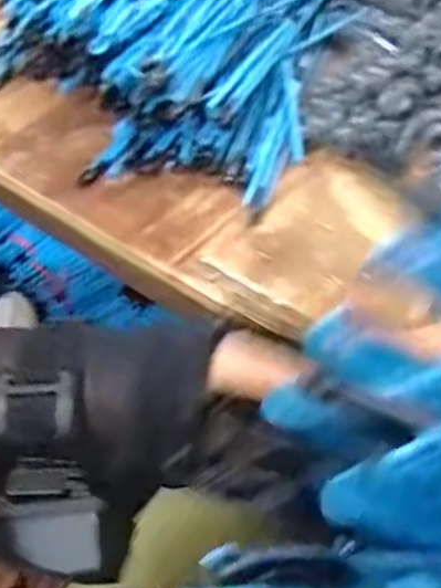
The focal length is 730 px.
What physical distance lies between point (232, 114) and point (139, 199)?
0.104 m

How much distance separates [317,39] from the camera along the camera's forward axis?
28.23 inches

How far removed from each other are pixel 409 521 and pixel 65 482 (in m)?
0.157

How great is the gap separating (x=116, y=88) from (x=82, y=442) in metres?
0.426

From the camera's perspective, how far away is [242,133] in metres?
0.633

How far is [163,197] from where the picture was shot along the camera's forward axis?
634 mm

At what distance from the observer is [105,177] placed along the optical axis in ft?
2.121

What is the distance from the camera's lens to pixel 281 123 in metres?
0.653

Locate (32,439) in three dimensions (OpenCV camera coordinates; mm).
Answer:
(-74, 57, 276)

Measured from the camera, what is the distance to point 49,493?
28.3cm

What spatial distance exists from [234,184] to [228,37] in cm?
13.5

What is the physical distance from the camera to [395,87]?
2.241ft

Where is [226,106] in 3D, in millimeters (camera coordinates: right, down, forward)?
(2, -154, 632)

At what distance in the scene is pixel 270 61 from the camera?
674mm

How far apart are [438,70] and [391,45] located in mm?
66

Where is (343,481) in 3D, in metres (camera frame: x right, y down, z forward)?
(0.027, 0.042, 0.162)

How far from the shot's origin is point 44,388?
278mm
